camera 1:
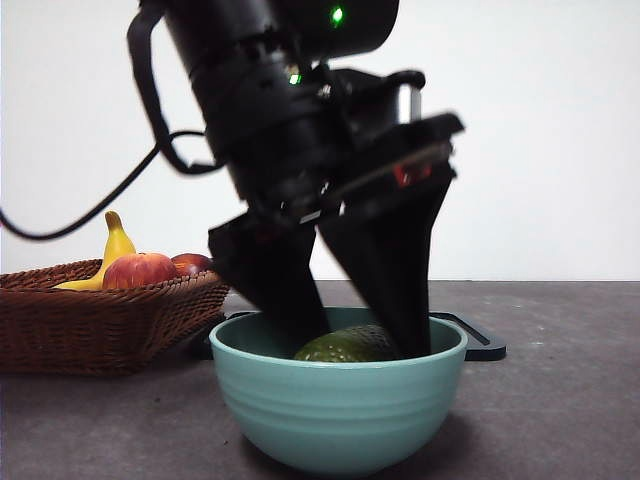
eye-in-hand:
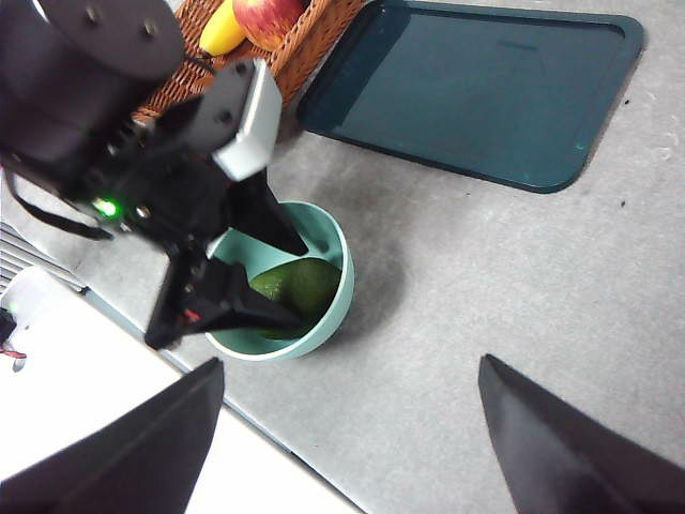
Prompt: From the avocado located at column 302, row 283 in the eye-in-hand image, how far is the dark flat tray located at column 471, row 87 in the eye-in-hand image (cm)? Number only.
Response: 22.1

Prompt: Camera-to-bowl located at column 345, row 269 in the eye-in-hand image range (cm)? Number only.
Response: 31.6

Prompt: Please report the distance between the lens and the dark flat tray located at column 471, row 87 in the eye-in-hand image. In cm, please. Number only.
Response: 40.4

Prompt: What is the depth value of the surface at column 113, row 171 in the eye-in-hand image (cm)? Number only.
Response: 22.2

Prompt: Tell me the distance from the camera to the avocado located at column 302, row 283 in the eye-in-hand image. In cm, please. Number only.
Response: 33.1

